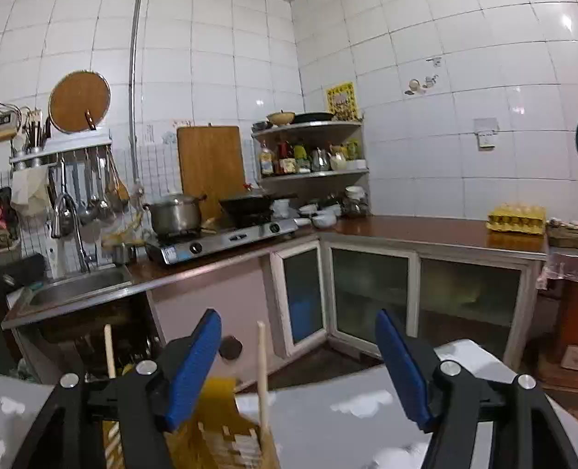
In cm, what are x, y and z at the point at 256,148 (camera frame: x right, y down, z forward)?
(-22.5, -59.2, 190.1)

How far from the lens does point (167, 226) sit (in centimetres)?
119.5

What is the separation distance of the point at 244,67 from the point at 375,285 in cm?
169.0

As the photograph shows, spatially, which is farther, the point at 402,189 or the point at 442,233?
the point at 402,189

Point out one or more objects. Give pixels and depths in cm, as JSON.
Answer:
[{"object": "holder", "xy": [230, 464], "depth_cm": 18.7}]

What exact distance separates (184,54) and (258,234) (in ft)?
4.20

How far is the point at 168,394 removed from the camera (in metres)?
0.07

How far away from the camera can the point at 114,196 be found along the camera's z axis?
4.147 ft

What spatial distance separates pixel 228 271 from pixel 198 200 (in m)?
0.35

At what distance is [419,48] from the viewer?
1.34 m

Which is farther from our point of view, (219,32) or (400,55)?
(219,32)

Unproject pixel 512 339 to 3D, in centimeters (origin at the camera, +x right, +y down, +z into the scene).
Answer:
(87.2, 41.1, 80.1)

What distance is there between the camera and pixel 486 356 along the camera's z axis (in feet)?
1.14

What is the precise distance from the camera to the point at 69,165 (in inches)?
43.02

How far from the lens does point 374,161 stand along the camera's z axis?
5.921 ft

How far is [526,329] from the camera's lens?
75.6cm

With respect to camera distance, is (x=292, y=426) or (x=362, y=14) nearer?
(x=292, y=426)

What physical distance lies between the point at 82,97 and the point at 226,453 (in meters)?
1.68
